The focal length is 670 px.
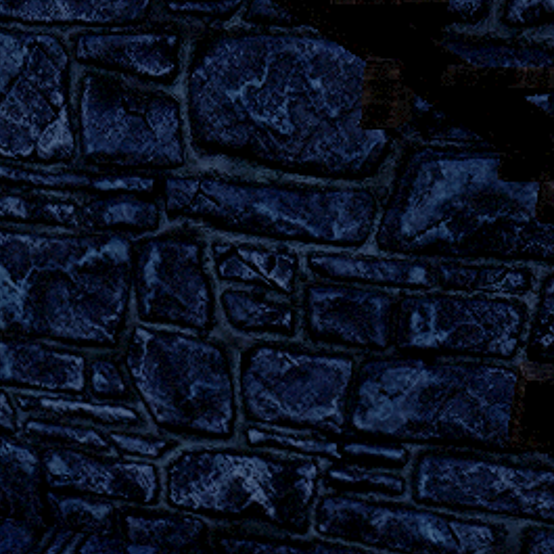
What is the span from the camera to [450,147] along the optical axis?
3.96m

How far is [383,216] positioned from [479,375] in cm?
116

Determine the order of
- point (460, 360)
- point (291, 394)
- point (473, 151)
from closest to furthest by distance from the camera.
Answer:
point (473, 151), point (460, 360), point (291, 394)

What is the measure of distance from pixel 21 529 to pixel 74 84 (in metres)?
3.47

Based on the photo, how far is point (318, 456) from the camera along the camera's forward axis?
4.58m

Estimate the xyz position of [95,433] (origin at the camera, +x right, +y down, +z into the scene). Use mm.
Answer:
(-1390, 1203, 4926)

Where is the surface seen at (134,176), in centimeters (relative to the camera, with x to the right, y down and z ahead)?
(-94, -64, 439)

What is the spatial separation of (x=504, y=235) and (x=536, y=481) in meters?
1.61

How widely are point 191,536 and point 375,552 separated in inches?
54.5

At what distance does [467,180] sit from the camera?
3983 mm

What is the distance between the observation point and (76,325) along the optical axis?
15.6 ft

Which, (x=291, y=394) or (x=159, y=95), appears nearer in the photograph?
(x=159, y=95)

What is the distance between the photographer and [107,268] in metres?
4.59

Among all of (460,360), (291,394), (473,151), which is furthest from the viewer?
(291,394)

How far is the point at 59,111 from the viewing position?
4399mm

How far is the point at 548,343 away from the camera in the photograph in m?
4.09

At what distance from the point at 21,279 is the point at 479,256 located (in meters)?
3.12

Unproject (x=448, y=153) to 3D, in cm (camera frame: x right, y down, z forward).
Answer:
(97, -69, 397)

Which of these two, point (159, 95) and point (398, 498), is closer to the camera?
point (159, 95)

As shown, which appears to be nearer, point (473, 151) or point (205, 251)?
point (473, 151)

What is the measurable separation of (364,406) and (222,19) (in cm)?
257

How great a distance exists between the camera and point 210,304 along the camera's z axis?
4489mm

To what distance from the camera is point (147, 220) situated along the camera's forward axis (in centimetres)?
445
